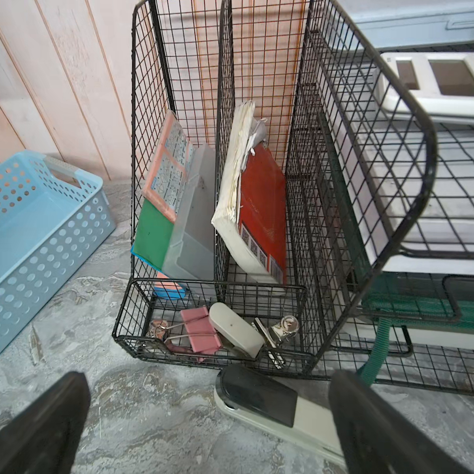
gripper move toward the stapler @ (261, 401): 1.5 inches to the right; 4.9 inches down; 3.0 inches forward
